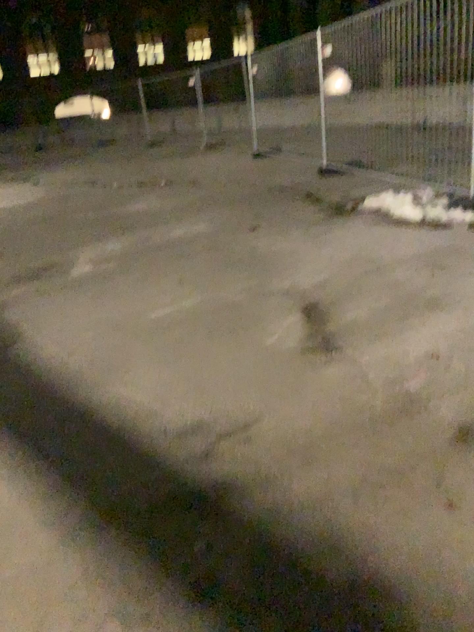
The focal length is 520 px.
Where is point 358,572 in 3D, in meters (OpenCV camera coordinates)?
(0.37, 0.80, 1.60)

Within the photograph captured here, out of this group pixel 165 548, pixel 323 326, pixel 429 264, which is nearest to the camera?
pixel 165 548

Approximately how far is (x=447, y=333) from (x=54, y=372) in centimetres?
216

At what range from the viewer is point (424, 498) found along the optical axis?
6.03ft

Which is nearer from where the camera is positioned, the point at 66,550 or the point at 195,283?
the point at 66,550

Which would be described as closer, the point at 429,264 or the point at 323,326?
the point at 323,326

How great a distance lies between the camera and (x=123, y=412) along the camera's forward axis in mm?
2484

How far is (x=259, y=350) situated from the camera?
2898mm

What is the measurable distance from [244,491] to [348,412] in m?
0.64

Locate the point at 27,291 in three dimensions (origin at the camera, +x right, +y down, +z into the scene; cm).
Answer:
(-174, -15, 438)

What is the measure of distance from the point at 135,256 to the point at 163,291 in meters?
1.15

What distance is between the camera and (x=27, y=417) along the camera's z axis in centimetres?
255

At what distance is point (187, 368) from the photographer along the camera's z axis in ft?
9.18

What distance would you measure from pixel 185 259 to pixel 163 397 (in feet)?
7.41

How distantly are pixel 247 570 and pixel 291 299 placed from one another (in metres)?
2.08

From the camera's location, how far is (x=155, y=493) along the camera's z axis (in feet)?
6.52

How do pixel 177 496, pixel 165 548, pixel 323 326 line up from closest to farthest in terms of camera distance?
pixel 165 548
pixel 177 496
pixel 323 326

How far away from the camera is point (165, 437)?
7.52 ft

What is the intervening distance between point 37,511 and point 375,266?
2.82 m

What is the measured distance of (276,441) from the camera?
2197 millimetres

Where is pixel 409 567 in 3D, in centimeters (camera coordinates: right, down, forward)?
(53, 79, 160)

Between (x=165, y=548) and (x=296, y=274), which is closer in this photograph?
(x=165, y=548)

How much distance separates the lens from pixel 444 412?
2250 mm
